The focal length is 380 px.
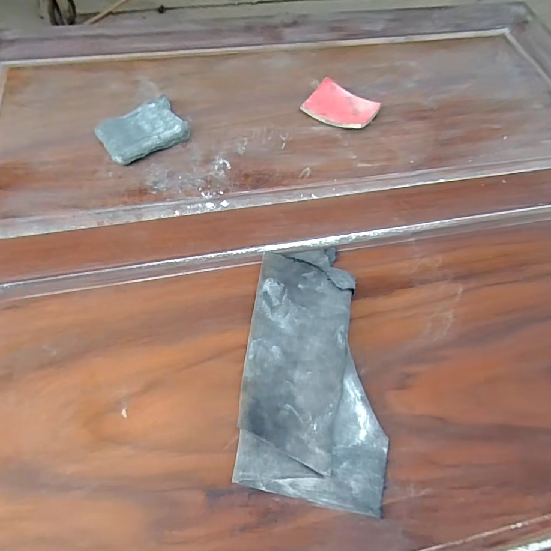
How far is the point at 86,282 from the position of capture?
0.41 m

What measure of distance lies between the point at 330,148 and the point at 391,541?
1.476ft

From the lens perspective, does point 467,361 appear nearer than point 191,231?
Yes

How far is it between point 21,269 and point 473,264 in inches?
20.40

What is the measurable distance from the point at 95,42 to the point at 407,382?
0.68 metres

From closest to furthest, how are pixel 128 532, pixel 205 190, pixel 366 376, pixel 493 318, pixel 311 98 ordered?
1. pixel 128 532
2. pixel 366 376
3. pixel 493 318
4. pixel 205 190
5. pixel 311 98

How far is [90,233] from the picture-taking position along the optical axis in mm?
445

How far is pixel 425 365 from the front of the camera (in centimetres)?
38.9

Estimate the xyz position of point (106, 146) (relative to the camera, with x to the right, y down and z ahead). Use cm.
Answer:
(-21.7, -16.5, 48.4)

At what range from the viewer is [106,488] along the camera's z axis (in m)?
0.32

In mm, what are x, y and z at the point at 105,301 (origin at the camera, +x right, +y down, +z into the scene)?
(-180, 27, 399)

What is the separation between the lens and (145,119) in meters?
0.51

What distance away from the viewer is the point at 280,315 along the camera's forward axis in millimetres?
393

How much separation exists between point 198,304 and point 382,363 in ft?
0.67

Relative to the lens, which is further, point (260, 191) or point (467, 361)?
point (260, 191)

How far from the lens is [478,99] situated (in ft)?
1.94

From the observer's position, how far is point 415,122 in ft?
1.83

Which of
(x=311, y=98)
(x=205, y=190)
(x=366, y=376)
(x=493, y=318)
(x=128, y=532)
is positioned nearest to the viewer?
(x=128, y=532)

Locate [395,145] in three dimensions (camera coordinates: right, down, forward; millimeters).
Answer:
(171, -184, 535)

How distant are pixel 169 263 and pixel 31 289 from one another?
0.15m

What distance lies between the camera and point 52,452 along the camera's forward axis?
0.33 m

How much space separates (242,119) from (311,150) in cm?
10.9

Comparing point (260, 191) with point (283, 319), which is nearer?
point (283, 319)
